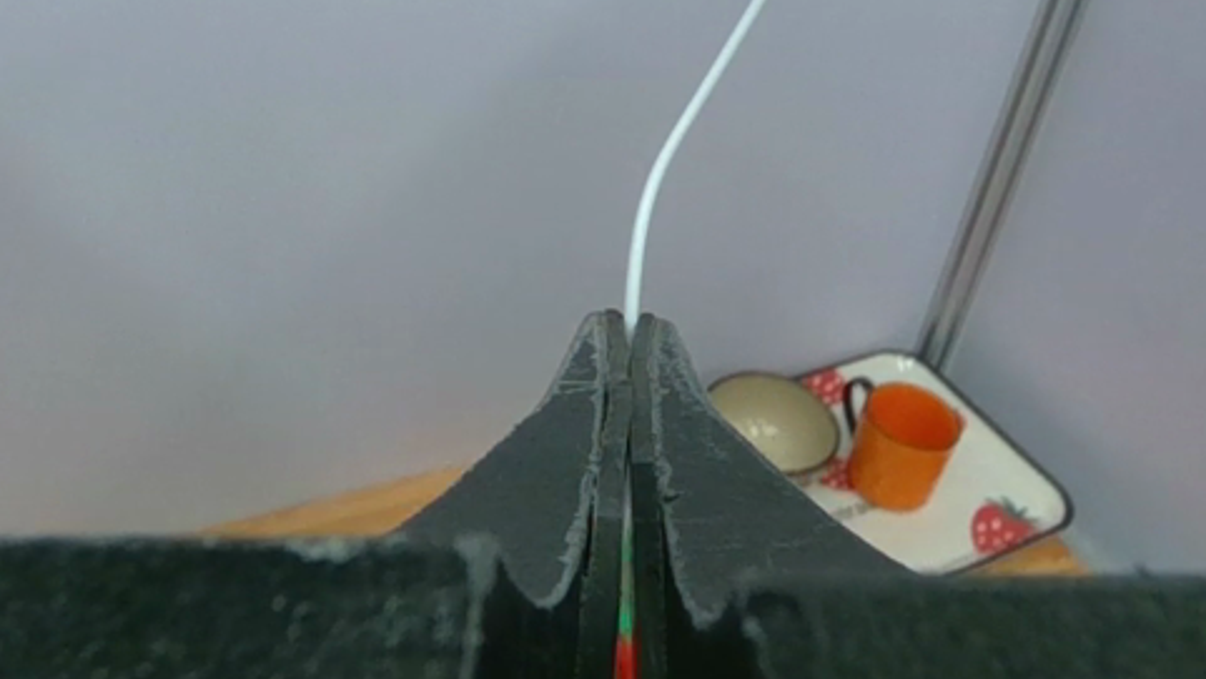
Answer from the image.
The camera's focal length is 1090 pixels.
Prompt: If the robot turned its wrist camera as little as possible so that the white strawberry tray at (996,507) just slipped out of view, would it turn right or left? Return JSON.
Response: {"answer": "left"}

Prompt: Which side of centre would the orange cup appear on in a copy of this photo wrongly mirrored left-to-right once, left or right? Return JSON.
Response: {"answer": "left"}

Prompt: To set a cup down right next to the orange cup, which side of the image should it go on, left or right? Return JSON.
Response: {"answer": "right"}

